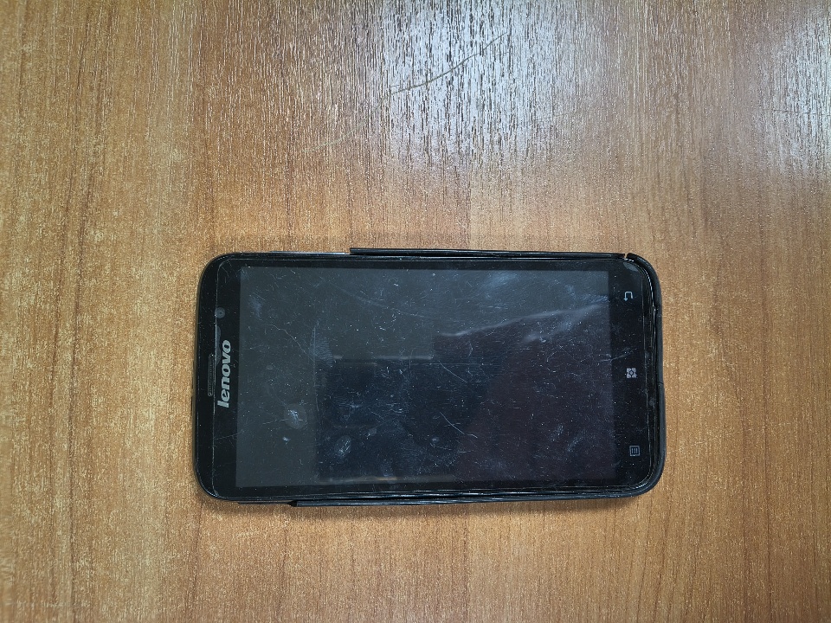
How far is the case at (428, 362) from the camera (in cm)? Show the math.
Edge pixels: (193, 383), (664, 383)
Actual size ≈ 15.6 cm
Size in pixels = 664 - 193 = 471 px
Focal length ≈ 620 px
Distance = focal length × actual size / size in pixels = 620 × 15.6 / 471 = 20.5 cm
